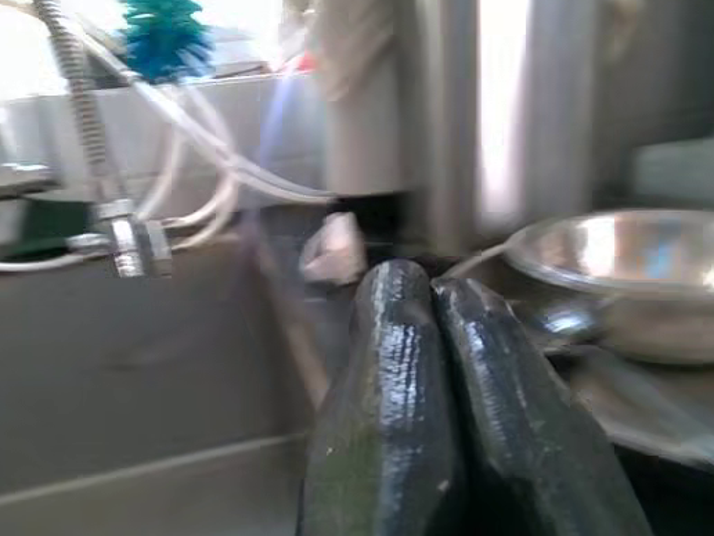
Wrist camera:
### Quick one: the point at <401, 396> or the point at <465, 209>, which is farther out from the camera?
The point at <465, 209>.

### Quick one: the point at <248, 220> or the point at <75, 24>, which is farther out from the camera?
The point at <248, 220>.

### Quick one: the point at <653, 330> or the point at <568, 213>, which is farther out from the camera?
The point at <568, 213>.

### Estimate the camera's range to the point at <536, 394>.
6.5 cm.

